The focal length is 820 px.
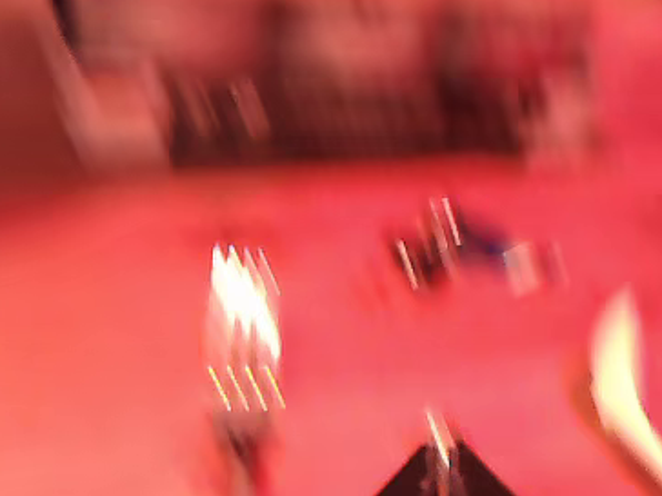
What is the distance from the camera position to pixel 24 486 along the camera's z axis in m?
0.28

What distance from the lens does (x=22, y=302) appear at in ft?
1.16

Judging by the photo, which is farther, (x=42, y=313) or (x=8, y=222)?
(x=8, y=222)

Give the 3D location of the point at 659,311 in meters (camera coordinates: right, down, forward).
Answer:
(0.173, 0.033, 0.418)

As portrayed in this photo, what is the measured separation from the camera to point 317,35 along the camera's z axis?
1.448 feet

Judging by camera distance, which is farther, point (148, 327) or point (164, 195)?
point (164, 195)

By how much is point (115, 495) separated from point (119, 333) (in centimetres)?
8.0

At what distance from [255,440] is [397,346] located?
0.08 meters

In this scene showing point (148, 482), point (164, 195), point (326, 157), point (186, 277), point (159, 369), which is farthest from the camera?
point (326, 157)

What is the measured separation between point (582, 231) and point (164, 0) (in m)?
0.26

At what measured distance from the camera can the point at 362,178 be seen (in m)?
0.47

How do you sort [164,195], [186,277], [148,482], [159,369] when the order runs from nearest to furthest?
[148,482] → [159,369] → [186,277] → [164,195]

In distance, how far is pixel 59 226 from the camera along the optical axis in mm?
397

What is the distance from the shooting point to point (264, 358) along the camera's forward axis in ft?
1.14

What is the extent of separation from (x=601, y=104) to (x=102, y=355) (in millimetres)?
427

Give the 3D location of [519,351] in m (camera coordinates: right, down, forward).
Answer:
(0.088, 0.049, 0.377)

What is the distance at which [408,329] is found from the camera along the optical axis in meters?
0.38

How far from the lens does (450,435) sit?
1.078ft

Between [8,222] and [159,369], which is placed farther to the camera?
[8,222]

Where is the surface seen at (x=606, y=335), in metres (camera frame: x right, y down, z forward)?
(0.120, 0.038, 0.346)

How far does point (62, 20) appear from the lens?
40.4 centimetres

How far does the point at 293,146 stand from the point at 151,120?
0.08m

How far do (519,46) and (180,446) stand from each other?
12.03 inches
